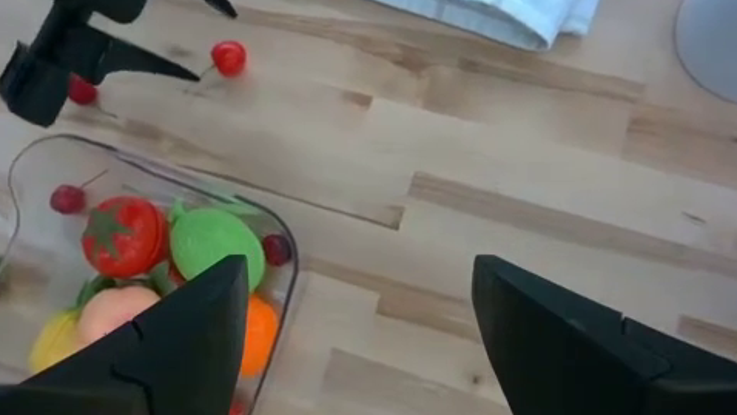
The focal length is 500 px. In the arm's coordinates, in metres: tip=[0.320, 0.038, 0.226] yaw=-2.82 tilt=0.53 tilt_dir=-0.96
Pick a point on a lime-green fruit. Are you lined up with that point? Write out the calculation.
Lime-green fruit: pixel (213, 236)
Going straight down, the gripper lands at: (400, 267)
Offset right in the image: about -0.113 m
Offset up in the image: about 0.019 m
Image right, in the arm's axes = (cos(yaw), sin(yaw)) = (cos(-2.82), sin(-2.82)) = (-0.949, -0.316)
Image up, in the arm's axes = (-sin(yaw), cos(yaw)) = (0.316, -0.949)
Move = offset right * image right + offset up * image up = -0.113 * (-0.949, -0.316) + 0.019 * (0.316, -0.949) = (0.113, 0.018) m
Goal = tip + move = (0.320, 0.038) + (0.113, 0.018) = (0.433, 0.056) m
Length of the move = sqrt(0.113^2 + 0.018^2) = 0.114 m
Lined up (within 0.02 m)? 0.114 >= 0.02, so no
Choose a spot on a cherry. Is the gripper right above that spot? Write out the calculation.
Cherry: pixel (275, 244)
Going straight down, the gripper lands at: (400, 267)
Offset right in the image: about -0.083 m
Offset up in the image: about 0.015 m
Image right, in the arm's axes = (cos(yaw), sin(yaw)) = (cos(-2.82), sin(-2.82)) = (-0.949, -0.316)
Image up, in the arm's axes = (-sin(yaw), cos(yaw)) = (0.316, -0.949)
Move = offset right * image right + offset up * image up = -0.083 * (-0.949, -0.316) + 0.015 * (0.316, -0.949) = (0.084, 0.012) m
Goal = tip + move = (0.320, 0.038) + (0.084, 0.012) = (0.404, 0.050) m
Length of the move = sqrt(0.084^2 + 0.012^2) = 0.085 m
Lined up (within 0.02 m)? 0.085 >= 0.02, so no
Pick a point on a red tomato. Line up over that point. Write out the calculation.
Red tomato: pixel (124, 238)
Going straight down, the gripper lands at: (400, 267)
Offset right in the image: about -0.168 m
Offset up in the image: about 0.018 m
Image right, in the arm's axes = (cos(yaw), sin(yaw)) = (cos(-2.82), sin(-2.82)) = (-0.949, -0.316)
Image up, in the arm's axes = (-sin(yaw), cos(yaw)) = (0.316, -0.949)
Move = offset right * image right + offset up * image up = -0.168 * (-0.949, -0.316) + 0.018 * (0.316, -0.949) = (0.165, 0.036) m
Goal = tip + move = (0.320, 0.038) + (0.165, 0.036) = (0.485, 0.074) m
Length of the move = sqrt(0.165^2 + 0.036^2) = 0.169 m
Lined up before moving (within 0.02 m)? 0.169 >= 0.02, so no
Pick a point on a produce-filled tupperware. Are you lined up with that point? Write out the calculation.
Produce-filled tupperware: pixel (39, 301)
Going straight down, the gripper lands at: (400, 267)
Offset right in the image: about -0.263 m
Offset up in the image: about -0.026 m
Image right, in the arm's axes = (cos(yaw), sin(yaw)) = (cos(-2.82), sin(-2.82)) = (-0.949, -0.316)
Image up, in the arm's axes = (-sin(yaw), cos(yaw)) = (0.316, -0.949)
Move = offset right * image right + offset up * image up = -0.263 * (-0.949, -0.316) + (-0.026) * (0.316, -0.949) = (0.241, 0.108) m
Goal = tip + move = (0.320, 0.038) + (0.241, 0.108) = (0.561, 0.146) m
Length of the move = sqrt(0.241^2 + 0.108^2) = 0.264 m
Lined up (within 0.02 m)? 0.264 >= 0.02, so no
